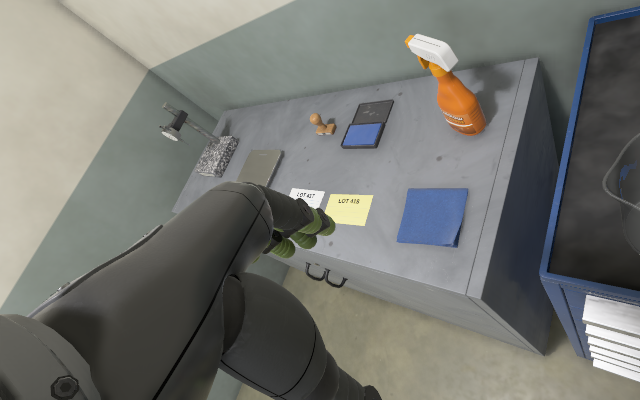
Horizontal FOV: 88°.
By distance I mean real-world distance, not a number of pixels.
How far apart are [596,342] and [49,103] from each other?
5.412 ft

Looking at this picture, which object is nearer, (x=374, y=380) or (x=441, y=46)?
(x=441, y=46)

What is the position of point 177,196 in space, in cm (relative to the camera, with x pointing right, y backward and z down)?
(-65.5, -151.4, -1.6)

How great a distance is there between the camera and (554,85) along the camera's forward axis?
712mm

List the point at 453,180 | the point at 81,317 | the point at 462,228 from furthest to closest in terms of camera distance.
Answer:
the point at 453,180, the point at 462,228, the point at 81,317

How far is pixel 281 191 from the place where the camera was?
0.969 meters

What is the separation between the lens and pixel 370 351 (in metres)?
1.526

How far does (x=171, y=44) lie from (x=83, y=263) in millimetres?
890

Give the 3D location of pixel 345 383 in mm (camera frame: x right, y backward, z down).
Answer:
(9, -122, 68)

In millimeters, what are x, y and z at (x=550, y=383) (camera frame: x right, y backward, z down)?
(778, -1111, 619)

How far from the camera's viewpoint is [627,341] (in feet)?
1.539

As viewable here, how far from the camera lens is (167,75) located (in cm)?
136.8

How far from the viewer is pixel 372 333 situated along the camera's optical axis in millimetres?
1558

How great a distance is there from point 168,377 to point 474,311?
0.756 m

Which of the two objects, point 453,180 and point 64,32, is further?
point 64,32

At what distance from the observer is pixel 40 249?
117.6 cm

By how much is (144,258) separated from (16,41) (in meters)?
1.478

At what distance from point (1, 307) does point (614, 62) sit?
174.9cm

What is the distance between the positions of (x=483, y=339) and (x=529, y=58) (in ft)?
3.448

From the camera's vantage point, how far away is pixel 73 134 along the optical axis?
1213mm

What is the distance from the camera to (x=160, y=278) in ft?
0.257

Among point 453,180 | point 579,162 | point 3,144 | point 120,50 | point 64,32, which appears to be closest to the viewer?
point 579,162

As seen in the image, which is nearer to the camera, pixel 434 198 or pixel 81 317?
pixel 81 317
